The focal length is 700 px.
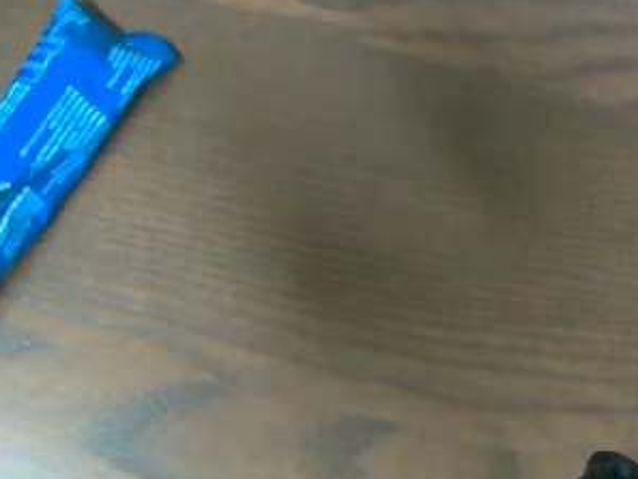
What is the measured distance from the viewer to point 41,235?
11.79 inches

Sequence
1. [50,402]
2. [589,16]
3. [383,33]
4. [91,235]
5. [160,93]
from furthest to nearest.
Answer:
[589,16] → [383,33] → [160,93] → [91,235] → [50,402]

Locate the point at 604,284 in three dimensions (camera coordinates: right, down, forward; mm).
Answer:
(135, 22, 352)

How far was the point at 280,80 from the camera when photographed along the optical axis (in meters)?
0.342

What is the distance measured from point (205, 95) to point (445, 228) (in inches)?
5.16

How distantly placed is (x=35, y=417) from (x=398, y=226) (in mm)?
185

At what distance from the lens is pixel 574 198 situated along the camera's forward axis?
1.181 ft

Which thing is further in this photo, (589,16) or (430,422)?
(589,16)

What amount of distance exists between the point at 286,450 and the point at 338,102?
0.546ft

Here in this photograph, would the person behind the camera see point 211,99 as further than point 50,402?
Yes

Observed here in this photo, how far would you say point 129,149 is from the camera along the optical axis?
318mm

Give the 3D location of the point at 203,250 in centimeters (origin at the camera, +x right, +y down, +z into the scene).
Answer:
(-5.3, 0.5, 31.4)

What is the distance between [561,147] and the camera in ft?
1.200

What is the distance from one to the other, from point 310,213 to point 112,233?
0.301 feet

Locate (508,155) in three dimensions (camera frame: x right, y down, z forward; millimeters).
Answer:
(91, -41, 358)

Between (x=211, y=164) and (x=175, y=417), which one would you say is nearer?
(x=175, y=417)

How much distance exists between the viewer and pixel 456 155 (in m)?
0.352

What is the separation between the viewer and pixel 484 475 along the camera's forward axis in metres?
0.316

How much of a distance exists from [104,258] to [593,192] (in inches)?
9.45

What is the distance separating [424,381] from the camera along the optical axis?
0.321 meters

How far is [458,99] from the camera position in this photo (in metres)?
0.360

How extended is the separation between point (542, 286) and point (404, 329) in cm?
7.1

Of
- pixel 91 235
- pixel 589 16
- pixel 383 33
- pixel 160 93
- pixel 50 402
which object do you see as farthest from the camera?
pixel 589 16
